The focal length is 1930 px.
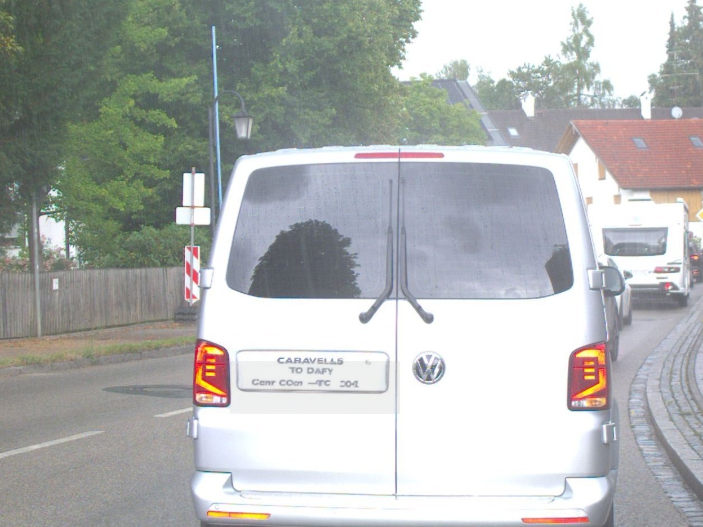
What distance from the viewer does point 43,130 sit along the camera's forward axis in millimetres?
28462

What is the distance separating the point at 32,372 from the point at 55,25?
286 inches

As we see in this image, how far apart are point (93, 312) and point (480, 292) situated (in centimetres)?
2374

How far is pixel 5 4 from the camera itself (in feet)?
83.0

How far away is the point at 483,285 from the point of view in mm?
7857

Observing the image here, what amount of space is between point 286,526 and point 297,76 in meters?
37.1

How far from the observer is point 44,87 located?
27.2 m

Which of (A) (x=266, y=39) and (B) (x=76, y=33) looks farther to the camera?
(A) (x=266, y=39)

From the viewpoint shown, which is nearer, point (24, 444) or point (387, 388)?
point (387, 388)

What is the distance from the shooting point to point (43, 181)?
93.4 feet

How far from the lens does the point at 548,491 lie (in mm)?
7853

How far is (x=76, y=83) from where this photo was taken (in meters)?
27.1

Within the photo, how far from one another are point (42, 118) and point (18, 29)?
2.20 metres

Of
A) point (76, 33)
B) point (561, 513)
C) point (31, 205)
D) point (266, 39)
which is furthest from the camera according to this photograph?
point (266, 39)

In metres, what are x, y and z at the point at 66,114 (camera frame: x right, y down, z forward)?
(-4.12, -2.14, 27.75)

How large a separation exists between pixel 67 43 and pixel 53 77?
68.6 inches

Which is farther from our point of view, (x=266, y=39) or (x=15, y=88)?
(x=266, y=39)

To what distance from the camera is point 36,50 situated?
84.6 feet

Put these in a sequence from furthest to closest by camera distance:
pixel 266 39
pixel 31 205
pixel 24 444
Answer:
1. pixel 266 39
2. pixel 31 205
3. pixel 24 444

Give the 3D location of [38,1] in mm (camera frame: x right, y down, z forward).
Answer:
(-4329, -3592, 26539)

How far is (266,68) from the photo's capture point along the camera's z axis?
153 feet

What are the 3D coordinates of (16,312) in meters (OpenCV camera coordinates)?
(-4.97, 0.72, 28.41)

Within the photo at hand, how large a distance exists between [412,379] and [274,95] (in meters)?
36.4
